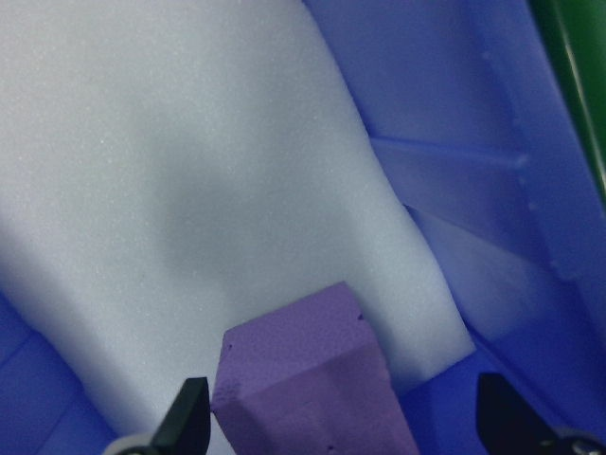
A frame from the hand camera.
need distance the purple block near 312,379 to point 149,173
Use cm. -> 10.9
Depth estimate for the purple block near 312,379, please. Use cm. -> 14.6
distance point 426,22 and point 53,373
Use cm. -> 19.9
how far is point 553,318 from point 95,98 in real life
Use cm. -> 18.1
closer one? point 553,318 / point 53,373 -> point 553,318
